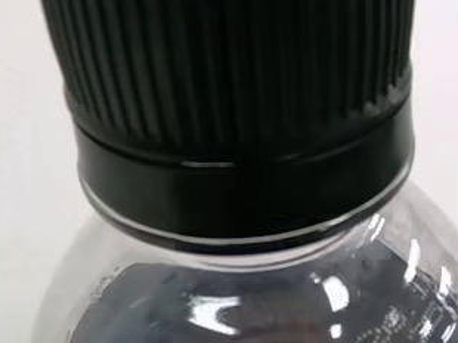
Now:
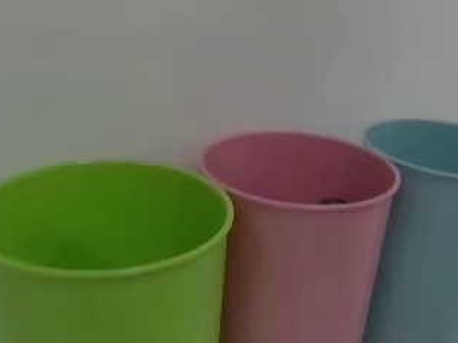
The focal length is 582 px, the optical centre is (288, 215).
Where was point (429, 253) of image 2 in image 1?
out of view
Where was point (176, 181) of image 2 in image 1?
out of view
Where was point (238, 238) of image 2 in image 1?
out of view
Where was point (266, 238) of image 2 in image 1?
out of view
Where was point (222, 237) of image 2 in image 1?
out of view
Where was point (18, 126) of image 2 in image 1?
out of view
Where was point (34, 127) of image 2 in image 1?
out of view
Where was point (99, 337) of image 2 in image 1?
out of view
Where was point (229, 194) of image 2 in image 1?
out of view
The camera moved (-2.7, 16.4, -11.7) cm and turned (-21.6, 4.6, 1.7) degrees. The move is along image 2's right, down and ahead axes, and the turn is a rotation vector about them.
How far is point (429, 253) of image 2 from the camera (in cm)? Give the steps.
In image 1: out of view, so can't triangulate
Estimated depth ≈ 53.1 cm
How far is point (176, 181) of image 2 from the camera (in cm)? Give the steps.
In image 1: out of view, so can't triangulate
Estimated depth ≈ 44.6 cm
